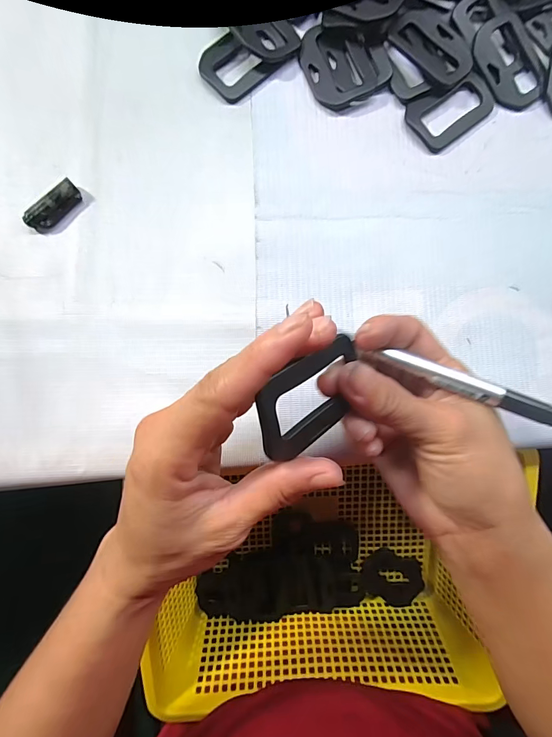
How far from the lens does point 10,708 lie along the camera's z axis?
0.639 ft

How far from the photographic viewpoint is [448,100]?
0.268 meters

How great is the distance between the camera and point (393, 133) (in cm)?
26.4

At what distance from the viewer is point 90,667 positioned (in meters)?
0.179

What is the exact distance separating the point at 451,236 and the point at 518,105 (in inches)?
4.29

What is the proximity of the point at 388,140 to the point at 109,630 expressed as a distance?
0.333 meters

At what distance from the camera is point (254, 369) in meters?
0.126

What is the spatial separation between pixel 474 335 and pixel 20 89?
0.348 metres

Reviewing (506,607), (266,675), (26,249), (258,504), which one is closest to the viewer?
(258,504)

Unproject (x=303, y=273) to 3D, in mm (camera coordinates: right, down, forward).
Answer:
(19, -64, 254)

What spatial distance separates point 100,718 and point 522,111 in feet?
1.517

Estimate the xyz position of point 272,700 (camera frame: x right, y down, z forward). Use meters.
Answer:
(-0.003, 0.237, 0.270)

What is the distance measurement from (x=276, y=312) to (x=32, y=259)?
0.535ft

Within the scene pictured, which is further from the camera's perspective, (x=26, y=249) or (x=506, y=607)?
(x=26, y=249)

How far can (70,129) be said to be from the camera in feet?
0.839

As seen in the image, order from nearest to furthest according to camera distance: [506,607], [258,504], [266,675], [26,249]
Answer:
[258,504]
[506,607]
[26,249]
[266,675]

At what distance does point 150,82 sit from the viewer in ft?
0.851

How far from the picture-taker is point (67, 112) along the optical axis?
0.255 metres

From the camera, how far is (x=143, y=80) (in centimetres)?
25.9

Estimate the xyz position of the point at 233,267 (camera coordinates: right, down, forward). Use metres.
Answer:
(-0.029, -0.067, 0.253)

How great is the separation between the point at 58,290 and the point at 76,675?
0.211m

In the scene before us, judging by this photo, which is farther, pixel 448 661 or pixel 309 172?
pixel 448 661

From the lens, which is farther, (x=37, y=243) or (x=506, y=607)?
(x=37, y=243)
